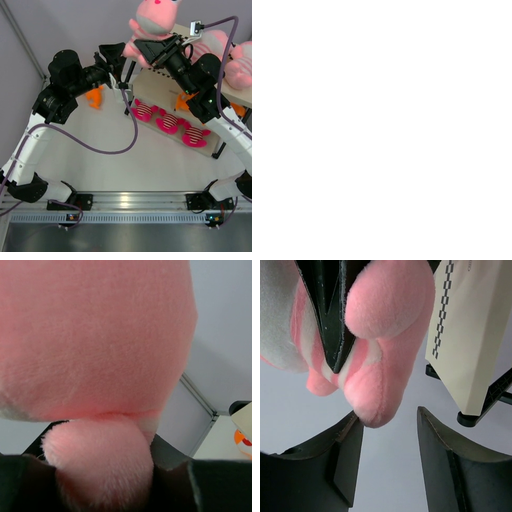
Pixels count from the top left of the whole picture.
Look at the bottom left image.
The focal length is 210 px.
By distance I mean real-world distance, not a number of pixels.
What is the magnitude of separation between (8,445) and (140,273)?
29.05 inches

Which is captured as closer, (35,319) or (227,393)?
(35,319)

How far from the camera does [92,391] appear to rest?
0.068 m

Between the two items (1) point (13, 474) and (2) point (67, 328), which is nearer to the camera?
(1) point (13, 474)

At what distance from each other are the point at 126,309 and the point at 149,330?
0.011 m

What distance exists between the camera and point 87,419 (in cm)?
6.8

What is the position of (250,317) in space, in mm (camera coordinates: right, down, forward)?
(306, -169, 505)

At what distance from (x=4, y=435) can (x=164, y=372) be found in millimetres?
722

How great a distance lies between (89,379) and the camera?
0.067 meters

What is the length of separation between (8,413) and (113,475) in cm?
4.0

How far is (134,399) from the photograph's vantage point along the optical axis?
75 millimetres

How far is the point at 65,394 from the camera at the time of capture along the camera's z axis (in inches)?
2.60

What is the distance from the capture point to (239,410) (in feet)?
0.788

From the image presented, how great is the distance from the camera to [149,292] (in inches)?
2.67

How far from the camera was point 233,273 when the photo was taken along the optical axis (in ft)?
1.499

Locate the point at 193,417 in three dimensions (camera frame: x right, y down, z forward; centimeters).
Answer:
(30.8, 14.3, 94.1)
